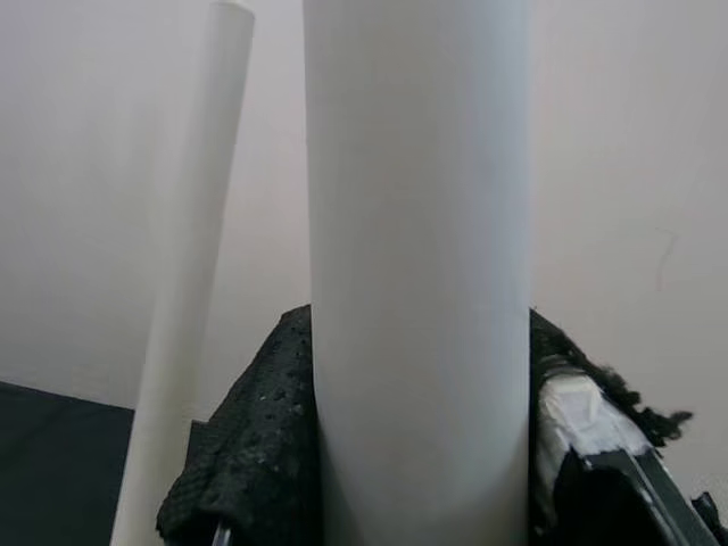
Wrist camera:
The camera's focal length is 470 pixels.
Tell me how far into the scene the spot at (382,120) sits, measured from the camera. Use a full sentence.
The distance between the lens and the spot at (382,120) is 5.7 cm.
From where this photo was taken, how far away is the spot at (352,470)? Use a full sentence.
The spot at (352,470) has a depth from the camera of 6.3 cm.
Give me the range from the camera to the spot at (357,511). Use a full sentence.
Seen from the camera, the spot at (357,511) lies at a depth of 6.4 cm.
how far away is the spot at (509,432) from the camera in this shot
Use a full sentence.
The spot at (509,432) has a depth from the camera of 6.3 cm.
Depth of the spot at (296,423) from the viewer? Use a full sentence.
The estimated depth of the spot at (296,423) from the camera is 6.1 cm.
Could you estimate how far the spot at (464,527) is from the camera? Use a full sentence.
Relative to the camera, the spot at (464,527) sits at a depth of 6.2 cm.
